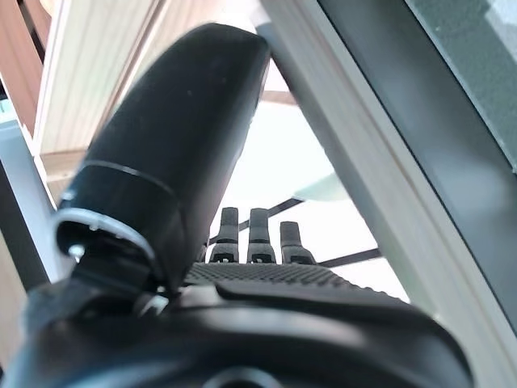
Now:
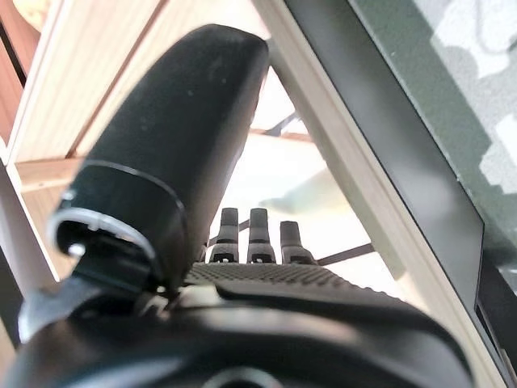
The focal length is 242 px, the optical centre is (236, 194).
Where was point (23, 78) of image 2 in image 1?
hidden
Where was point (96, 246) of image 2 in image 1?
on the gripper
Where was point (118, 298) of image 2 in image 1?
on the gripper
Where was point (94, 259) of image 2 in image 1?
on the gripper
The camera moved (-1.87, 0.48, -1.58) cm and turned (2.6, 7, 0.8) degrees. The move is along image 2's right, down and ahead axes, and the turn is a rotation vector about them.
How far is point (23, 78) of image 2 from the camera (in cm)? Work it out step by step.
In image 1: hidden, so can't triangulate
Depth: about 37.2 cm
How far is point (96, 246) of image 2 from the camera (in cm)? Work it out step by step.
In image 1: it moves with the camera, so can't triangulate
Depth: about 5.2 cm
